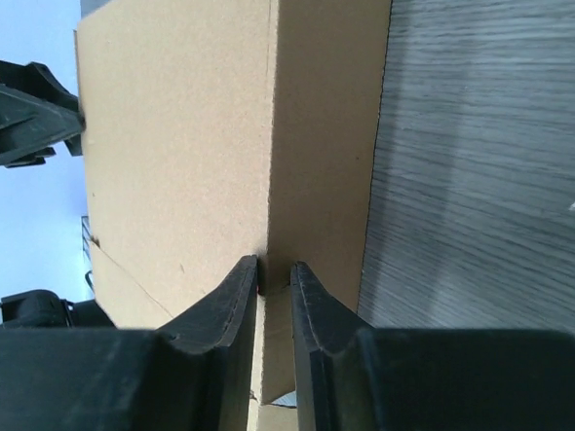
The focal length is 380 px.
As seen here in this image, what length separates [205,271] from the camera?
184 mm

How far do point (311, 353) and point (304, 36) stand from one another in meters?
0.108

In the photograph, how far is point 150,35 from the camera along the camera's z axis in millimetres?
201

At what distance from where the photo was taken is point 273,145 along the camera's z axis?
132 mm

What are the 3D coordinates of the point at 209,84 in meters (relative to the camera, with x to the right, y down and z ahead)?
(-0.033, -0.056, 0.162)

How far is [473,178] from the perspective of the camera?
140mm

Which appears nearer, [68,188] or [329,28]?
[329,28]

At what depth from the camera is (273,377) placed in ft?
0.522

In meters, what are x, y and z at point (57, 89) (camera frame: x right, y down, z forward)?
(-0.235, -0.130, 0.384)

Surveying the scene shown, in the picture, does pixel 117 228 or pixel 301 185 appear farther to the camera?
pixel 117 228

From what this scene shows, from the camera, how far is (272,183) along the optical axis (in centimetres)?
13.5

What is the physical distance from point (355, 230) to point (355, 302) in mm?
39

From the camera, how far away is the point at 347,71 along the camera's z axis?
0.482 feet

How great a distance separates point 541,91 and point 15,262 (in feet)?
2.921

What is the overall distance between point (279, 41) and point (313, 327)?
9.3 cm

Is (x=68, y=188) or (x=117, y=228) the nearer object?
(x=117, y=228)

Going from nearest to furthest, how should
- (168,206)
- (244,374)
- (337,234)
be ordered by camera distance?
(244,374)
(337,234)
(168,206)

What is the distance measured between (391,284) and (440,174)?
0.179ft

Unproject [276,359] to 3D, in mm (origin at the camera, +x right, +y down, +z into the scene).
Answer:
(-5, 60, 158)

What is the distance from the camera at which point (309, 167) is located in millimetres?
145

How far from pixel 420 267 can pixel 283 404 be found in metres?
0.086

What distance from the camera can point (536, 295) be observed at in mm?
126

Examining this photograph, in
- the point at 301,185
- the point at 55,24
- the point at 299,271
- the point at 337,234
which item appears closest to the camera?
the point at 299,271
